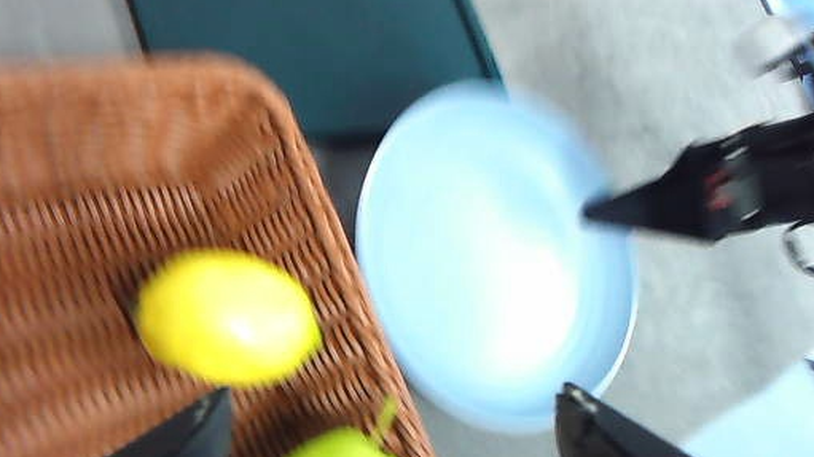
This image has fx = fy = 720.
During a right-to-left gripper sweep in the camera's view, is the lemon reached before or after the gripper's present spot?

after

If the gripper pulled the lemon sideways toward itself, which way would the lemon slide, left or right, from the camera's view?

right

